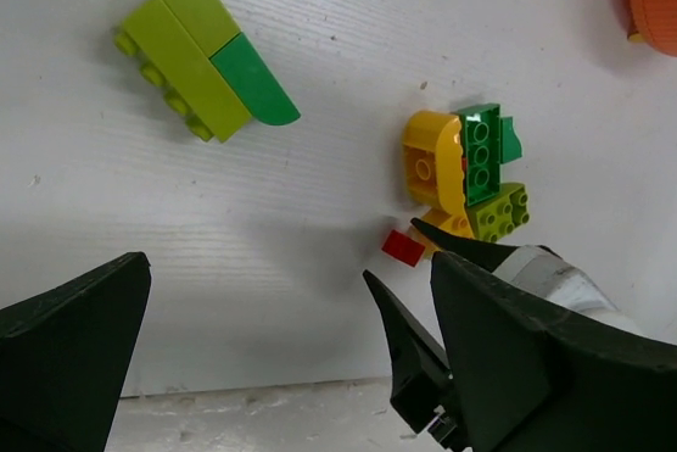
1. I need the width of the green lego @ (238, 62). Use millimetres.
About 18 mm
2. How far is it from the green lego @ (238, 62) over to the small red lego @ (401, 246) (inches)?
About 6.3 in
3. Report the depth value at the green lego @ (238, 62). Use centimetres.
About 20.6 cm
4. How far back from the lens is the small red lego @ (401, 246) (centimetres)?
About 30.5 cm
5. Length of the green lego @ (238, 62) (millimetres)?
About 42 mm
